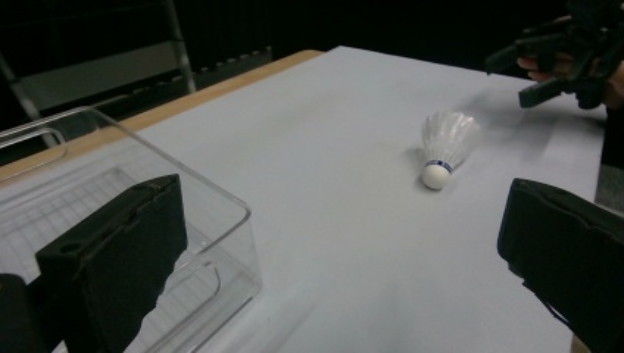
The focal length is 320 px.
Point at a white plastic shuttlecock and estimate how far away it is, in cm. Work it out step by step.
Position in the image: (451, 128)
Opposite edges: (424, 150), (471, 150)
Apparent size = 471 - 424 = 47 px
True size ≈ 5.0 cm
Distance from the camera = focal length · true size / apparent size = 320 · 5.0 / 47 = 34.0 cm
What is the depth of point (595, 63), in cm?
33.5
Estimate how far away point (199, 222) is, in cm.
27.2
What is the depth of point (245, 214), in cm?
20.1
